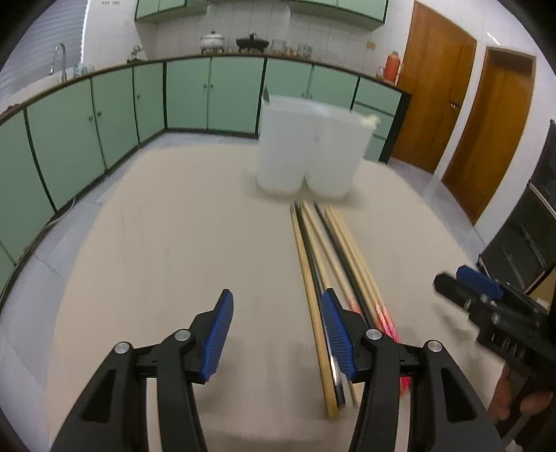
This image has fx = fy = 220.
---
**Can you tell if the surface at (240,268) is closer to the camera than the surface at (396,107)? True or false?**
true

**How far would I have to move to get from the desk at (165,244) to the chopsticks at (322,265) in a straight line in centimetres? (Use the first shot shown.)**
Looks like 16.4 centimetres.

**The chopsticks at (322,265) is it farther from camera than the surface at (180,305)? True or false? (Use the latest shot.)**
true

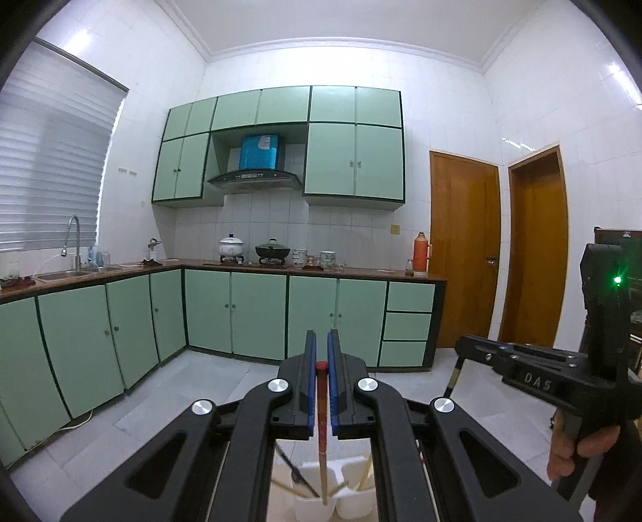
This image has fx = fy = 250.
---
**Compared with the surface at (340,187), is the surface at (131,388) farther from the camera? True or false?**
false

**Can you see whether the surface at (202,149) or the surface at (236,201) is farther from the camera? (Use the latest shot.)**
The more distant is the surface at (236,201).

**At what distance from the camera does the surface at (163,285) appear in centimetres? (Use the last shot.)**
The depth is 159.3 centimetres.

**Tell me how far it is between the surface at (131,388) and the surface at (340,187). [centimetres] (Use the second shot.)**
Best guess: 210.5 centimetres.

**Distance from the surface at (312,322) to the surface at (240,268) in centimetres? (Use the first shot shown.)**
Looks like 8.1 centimetres.

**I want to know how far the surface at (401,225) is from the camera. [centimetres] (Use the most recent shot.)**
The surface at (401,225) sits about 218.8 centimetres away.

